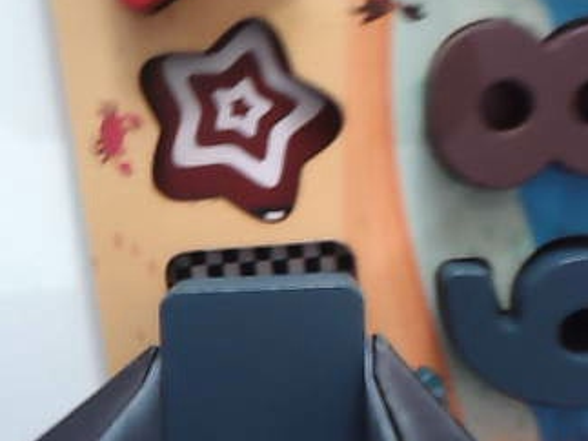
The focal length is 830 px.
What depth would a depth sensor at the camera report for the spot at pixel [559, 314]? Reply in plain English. Looking through the camera, the spot at pixel [559, 314] is about 14.2 cm away.
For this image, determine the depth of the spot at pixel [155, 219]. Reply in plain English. The depth of the spot at pixel [155, 219] is 14.6 cm.
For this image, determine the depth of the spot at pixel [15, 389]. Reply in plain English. In camera coordinates, the spot at pixel [15, 389] has a depth of 14.9 cm.
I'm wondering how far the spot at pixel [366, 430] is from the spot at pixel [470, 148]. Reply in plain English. Taking depth into account, the spot at pixel [470, 148] and the spot at pixel [366, 430] are 4.9 cm apart.
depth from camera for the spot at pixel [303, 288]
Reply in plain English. The depth of the spot at pixel [303, 288] is 12.8 cm.
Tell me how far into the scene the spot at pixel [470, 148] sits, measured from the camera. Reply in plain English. In camera coordinates, the spot at pixel [470, 148] has a depth of 13.6 cm.
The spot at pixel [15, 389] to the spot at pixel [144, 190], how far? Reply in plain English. The estimated distance from the spot at pixel [144, 190] to the spot at pixel [15, 389] is 4.2 cm.
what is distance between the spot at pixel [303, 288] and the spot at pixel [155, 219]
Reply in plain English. A string stretched from the spot at pixel [303, 288] to the spot at pixel [155, 219] would measure 3.3 cm.
